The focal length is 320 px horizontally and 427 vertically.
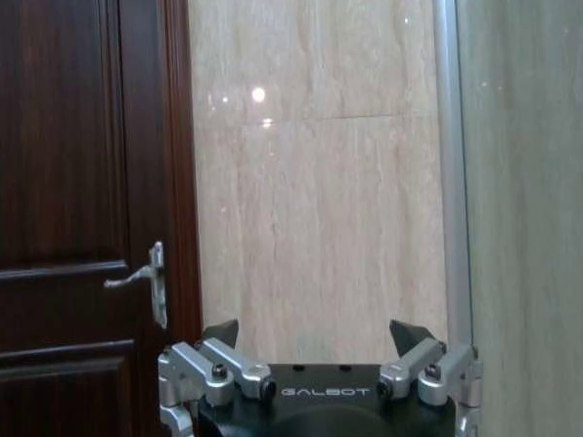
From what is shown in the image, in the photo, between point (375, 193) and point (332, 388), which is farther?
point (375, 193)

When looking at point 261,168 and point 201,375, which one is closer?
point 201,375

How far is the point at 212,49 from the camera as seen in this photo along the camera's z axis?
0.670 meters

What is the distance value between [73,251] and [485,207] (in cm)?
93.2

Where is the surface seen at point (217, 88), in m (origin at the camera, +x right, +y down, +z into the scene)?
(-0.154, -0.204, 0.669)

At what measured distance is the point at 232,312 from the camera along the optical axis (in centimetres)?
67.3

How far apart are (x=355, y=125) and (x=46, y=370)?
84.1cm

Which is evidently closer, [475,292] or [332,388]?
[332,388]

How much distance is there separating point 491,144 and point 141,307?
0.829m

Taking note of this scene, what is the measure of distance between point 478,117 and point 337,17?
0.334 meters

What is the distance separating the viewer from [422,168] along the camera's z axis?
68.0 centimetres

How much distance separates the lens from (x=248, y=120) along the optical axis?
0.670 metres

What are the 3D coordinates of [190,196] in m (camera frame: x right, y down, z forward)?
(-0.205, -0.033, 0.649)

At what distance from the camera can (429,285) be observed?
681 millimetres

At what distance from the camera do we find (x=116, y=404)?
761mm

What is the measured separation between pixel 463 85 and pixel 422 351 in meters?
0.631

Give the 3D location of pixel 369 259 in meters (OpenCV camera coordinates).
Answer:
(0.169, 0.067, 0.677)

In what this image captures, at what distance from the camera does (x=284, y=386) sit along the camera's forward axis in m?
0.137

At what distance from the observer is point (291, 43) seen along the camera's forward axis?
0.673 metres

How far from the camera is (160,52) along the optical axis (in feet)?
2.162

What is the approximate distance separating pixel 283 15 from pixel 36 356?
825 mm
